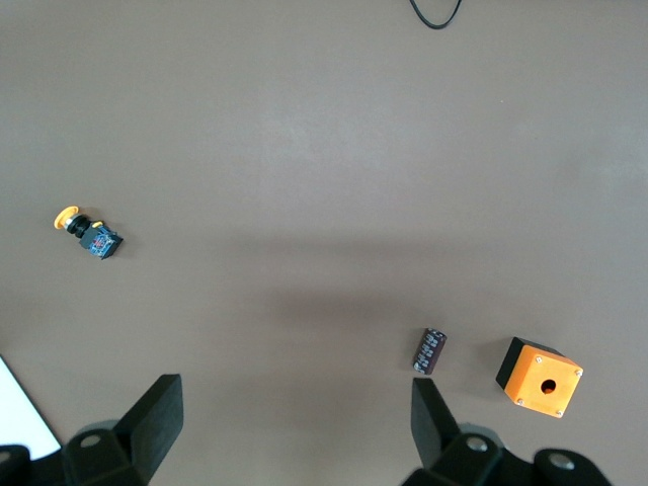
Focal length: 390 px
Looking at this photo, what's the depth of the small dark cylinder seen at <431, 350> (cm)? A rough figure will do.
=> In this image, the depth of the small dark cylinder seen at <431, 350> is roughly 56 centimeters.
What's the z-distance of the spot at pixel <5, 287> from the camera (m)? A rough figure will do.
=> From the viewpoint of this photo, the spot at pixel <5, 287> is 0.58 meters away.
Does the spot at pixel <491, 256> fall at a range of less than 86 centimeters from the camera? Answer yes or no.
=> yes
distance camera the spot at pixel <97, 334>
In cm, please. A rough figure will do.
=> The depth of the spot at pixel <97, 334> is 59 centimeters.
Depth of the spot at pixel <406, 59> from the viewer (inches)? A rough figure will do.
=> In camera coordinates, the spot at pixel <406, 59> has a depth of 21 inches.
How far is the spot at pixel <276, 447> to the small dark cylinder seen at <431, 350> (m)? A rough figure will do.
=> The small dark cylinder seen at <431, 350> lies at a distance from the spot at pixel <276, 447> of about 0.29 meters.
